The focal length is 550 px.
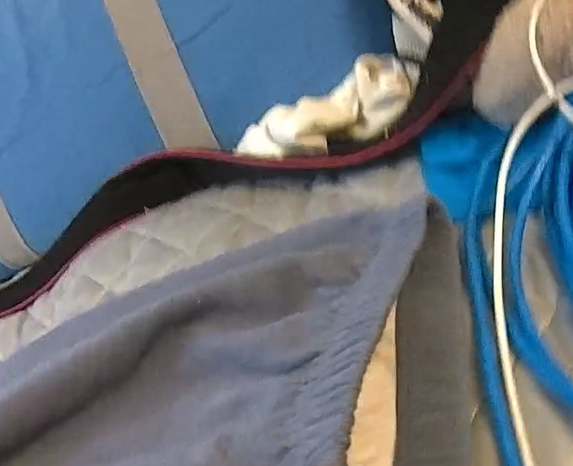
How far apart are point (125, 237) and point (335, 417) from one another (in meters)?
0.291

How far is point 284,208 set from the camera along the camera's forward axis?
0.366 meters

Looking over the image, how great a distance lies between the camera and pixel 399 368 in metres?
0.197

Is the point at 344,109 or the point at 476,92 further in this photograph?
the point at 344,109

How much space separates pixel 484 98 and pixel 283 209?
0.485ft

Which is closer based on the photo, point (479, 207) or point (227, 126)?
point (479, 207)

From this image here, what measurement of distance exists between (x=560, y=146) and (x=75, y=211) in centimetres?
40.6

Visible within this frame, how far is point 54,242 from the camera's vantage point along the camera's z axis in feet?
1.654

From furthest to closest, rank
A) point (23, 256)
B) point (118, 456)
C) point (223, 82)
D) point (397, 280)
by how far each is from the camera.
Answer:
point (23, 256), point (223, 82), point (397, 280), point (118, 456)

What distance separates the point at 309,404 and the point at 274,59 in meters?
0.319

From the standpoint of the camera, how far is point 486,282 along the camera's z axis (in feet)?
0.771

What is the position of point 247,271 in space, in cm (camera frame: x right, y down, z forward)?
(-1.8, 1.8, 26.0)

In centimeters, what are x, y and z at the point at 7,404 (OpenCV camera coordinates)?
(-14.2, 7.8, 23.9)

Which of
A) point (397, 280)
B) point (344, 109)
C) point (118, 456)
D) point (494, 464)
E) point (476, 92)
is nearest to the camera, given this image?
point (494, 464)

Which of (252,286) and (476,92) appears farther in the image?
(476,92)

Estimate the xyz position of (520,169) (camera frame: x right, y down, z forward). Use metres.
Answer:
(0.118, -0.037, 0.263)

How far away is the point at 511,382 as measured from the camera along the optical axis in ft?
0.605

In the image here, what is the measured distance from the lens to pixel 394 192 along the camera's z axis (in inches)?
13.21

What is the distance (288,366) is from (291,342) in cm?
1.4

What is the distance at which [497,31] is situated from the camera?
11.30 inches

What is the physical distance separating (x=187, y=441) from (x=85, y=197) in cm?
35.1

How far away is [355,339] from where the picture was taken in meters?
0.192

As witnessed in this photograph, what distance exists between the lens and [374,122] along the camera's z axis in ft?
1.243
